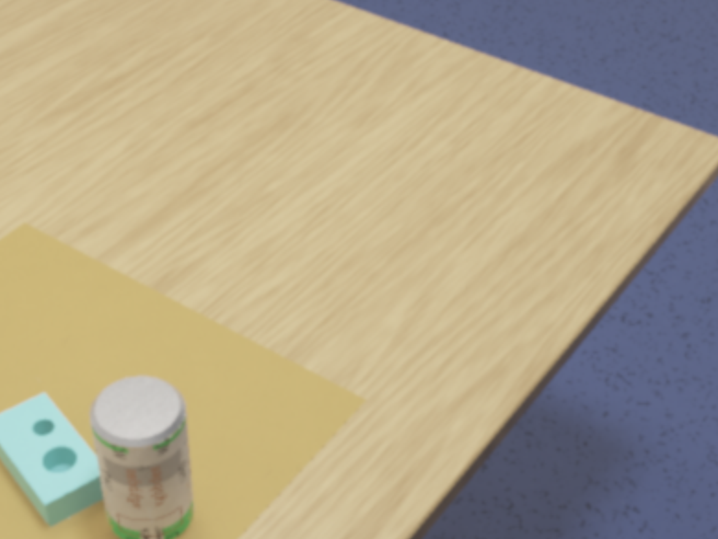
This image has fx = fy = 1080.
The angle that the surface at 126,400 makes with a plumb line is 90°.
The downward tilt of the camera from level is 40°.
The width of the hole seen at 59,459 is 0.03 m.
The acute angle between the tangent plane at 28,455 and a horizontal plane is 0°.
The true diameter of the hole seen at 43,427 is 0.02 m.
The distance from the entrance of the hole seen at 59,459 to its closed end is 0.02 m.
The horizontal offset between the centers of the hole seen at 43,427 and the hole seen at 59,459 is 0.04 m.
